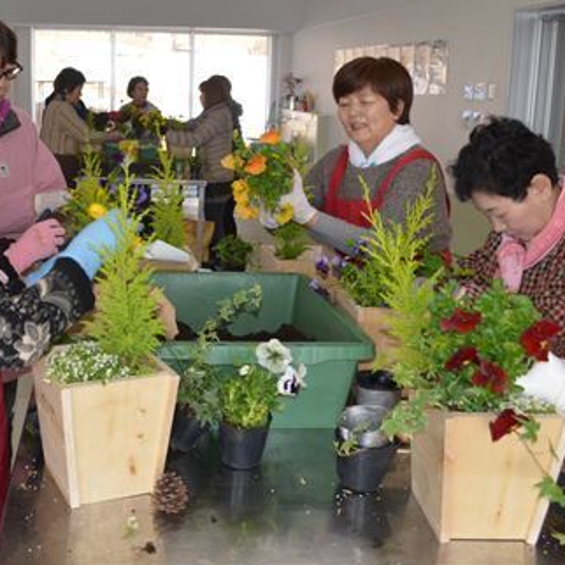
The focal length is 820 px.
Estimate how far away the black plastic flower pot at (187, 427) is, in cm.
141.1
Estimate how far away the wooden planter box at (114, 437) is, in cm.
125.2
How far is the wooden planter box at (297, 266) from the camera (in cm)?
228.7
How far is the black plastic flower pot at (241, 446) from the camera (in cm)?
138.8
